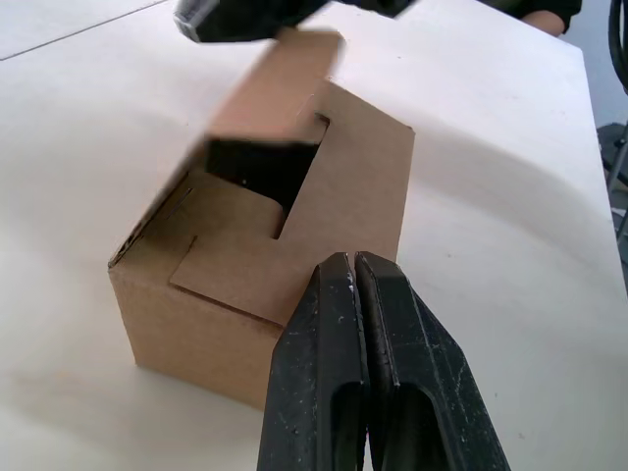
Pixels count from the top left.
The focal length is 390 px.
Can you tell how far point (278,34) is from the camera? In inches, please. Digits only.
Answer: 4.6
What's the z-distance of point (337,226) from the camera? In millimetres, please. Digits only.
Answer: 110
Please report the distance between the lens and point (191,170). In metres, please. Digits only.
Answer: 0.106
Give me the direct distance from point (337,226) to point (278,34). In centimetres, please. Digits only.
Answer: 6.2
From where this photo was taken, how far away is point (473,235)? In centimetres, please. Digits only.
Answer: 22.9
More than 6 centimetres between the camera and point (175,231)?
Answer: Yes.
